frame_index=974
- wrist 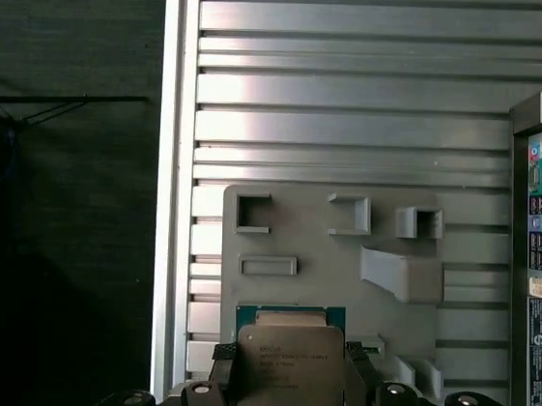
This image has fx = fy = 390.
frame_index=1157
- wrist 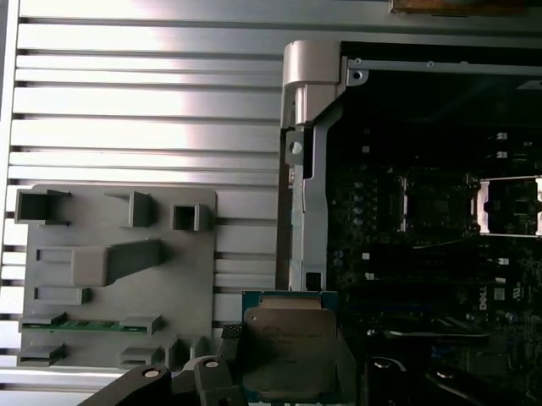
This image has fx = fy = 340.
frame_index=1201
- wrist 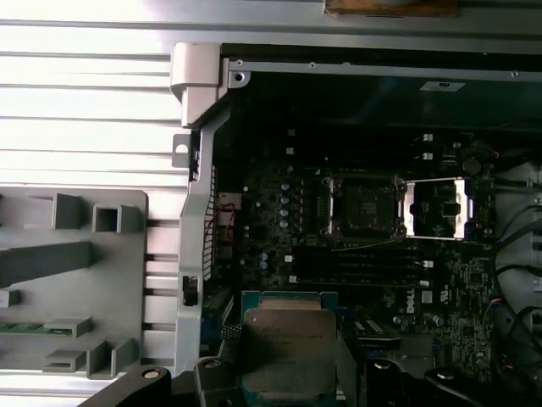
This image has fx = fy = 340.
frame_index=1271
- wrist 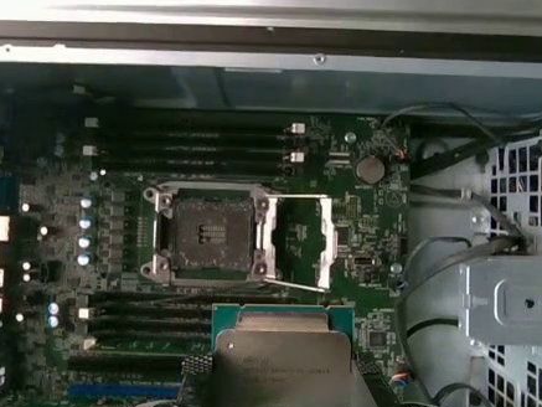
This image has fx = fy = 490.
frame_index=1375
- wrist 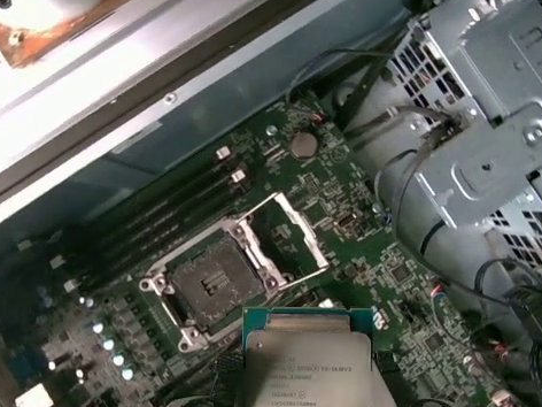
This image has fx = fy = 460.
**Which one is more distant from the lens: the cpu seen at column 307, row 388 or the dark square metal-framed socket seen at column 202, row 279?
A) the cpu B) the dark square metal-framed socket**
B) the dark square metal-framed socket

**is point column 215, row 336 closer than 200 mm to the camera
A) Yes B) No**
B) No

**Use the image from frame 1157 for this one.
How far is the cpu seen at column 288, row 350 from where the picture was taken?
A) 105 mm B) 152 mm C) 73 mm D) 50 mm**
B) 152 mm

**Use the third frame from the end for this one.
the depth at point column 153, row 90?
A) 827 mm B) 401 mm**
B) 401 mm

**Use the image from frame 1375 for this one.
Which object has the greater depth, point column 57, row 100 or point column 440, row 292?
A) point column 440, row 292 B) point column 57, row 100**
B) point column 57, row 100

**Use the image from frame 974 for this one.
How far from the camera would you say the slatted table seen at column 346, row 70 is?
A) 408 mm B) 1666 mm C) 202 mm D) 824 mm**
A) 408 mm

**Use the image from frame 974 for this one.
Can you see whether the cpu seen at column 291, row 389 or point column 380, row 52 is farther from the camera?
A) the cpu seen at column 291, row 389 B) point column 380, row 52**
B) point column 380, row 52

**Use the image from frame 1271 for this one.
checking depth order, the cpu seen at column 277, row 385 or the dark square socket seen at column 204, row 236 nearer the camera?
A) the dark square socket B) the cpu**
B) the cpu

